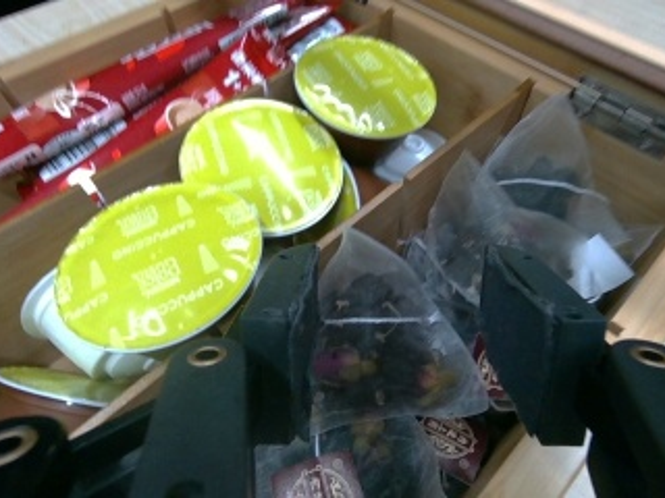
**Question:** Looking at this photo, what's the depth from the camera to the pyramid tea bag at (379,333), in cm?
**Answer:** I'd say 12 cm.

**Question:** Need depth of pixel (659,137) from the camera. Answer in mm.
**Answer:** Maybe 141 mm.

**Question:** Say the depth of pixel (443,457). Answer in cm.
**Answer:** Looks like 12 cm.

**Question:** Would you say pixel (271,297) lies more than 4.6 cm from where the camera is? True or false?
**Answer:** true

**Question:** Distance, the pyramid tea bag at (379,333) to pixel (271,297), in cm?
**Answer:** roughly 5 cm

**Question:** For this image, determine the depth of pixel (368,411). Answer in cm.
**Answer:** Close to 12 cm.

